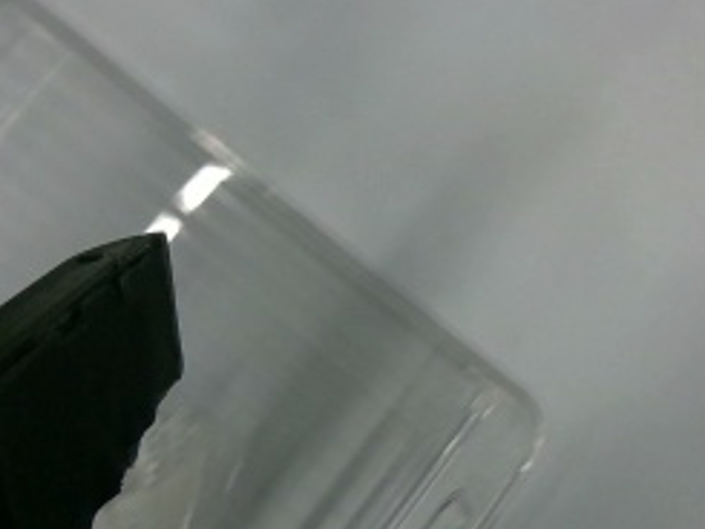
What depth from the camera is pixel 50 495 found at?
0.069m

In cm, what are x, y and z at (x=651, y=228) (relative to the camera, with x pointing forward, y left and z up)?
(22.6, -11.4, 1.4)

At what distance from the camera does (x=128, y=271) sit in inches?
3.19

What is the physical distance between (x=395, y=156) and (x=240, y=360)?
9.4 centimetres

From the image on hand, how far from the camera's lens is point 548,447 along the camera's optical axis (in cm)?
22.4

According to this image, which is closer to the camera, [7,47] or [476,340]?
[476,340]

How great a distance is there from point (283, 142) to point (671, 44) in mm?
157

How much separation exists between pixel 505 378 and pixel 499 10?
0.465 ft

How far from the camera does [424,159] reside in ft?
0.766

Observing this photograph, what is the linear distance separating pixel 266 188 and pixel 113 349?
0.163 metres

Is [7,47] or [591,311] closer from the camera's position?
[591,311]

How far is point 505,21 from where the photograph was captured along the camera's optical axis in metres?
0.235

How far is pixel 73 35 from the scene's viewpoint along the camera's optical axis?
9.70 inches

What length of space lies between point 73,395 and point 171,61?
0.198m

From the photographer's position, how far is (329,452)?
0.754ft

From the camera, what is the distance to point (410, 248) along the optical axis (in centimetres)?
23.2

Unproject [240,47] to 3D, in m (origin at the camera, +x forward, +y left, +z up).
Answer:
(0.241, 0.042, 0.083)

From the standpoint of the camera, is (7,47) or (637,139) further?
(7,47)

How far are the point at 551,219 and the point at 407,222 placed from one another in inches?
2.14

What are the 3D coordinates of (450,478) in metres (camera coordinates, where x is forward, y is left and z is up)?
(0.226, -0.036, -0.077)

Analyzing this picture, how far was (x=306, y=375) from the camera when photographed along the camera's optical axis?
23.2 cm
